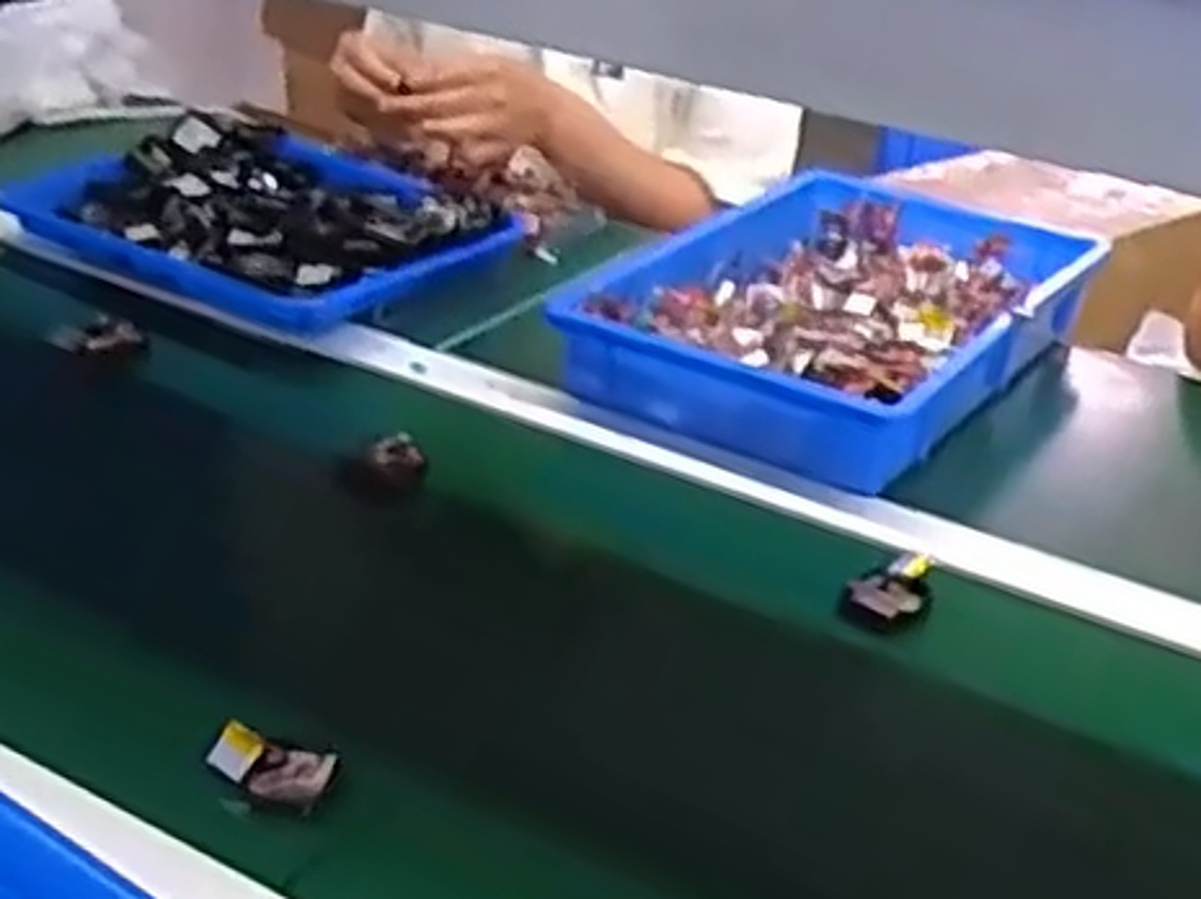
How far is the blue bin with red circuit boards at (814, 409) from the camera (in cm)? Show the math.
Opposite edges: (549, 321), (1101, 250)
Physical size ≈ 38.2 cm
Size in pixels = sqrt((1101 - 549)^2 + (321 - 250)^2) = 557 px
Focal length ≈ 1660 px
Distance = focal length * physical size / size in pixels = 1660 * 38.2 / 557 = 113.8 cm
